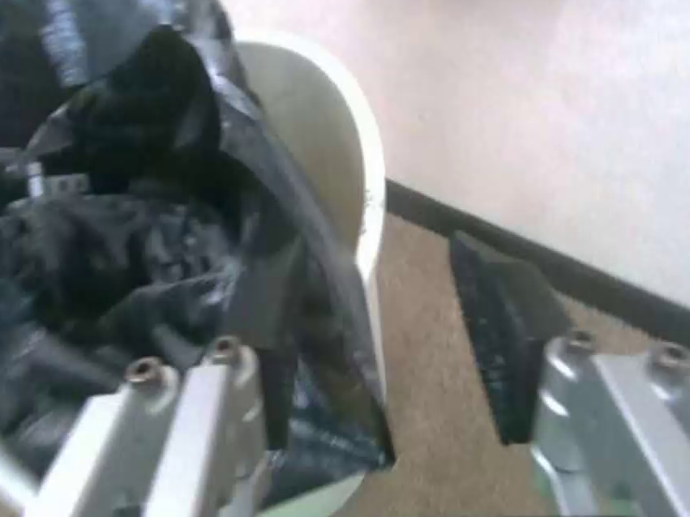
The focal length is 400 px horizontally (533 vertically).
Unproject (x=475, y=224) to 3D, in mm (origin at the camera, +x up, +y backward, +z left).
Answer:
(41, -638, -211)

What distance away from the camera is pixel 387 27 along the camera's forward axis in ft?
1.75

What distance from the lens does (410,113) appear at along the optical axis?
0.59 metres

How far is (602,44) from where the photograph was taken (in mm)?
410

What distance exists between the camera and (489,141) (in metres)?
0.55

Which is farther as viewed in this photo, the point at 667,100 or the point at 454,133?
the point at 454,133

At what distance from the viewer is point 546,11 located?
421 mm

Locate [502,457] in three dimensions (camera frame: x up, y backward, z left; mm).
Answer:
(-194, -511, -204)

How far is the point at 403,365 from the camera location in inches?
23.21

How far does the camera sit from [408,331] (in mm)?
617

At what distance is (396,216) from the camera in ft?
2.37

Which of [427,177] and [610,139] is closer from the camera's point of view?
[610,139]

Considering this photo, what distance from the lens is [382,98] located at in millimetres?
606

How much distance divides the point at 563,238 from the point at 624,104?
0.592 feet

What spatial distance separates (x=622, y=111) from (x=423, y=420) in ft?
1.22

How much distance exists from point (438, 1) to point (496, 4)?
7.0cm

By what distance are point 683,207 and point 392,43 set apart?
1.271ft

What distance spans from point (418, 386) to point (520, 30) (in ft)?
1.21

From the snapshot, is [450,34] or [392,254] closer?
[450,34]

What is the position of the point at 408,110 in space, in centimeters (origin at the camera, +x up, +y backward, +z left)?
(16.8, -59.4, -9.5)

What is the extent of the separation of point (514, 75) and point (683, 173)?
0.20 meters
